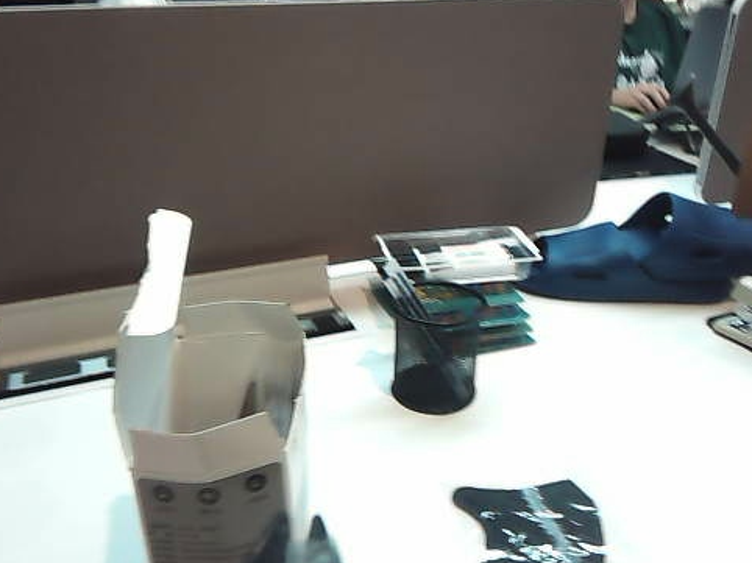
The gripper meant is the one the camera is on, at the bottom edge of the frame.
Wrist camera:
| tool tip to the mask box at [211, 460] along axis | 18.5 centimeters |
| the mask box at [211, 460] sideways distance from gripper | 6.7 centimeters to the left |
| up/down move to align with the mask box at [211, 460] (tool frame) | 17.1 centimeters down |
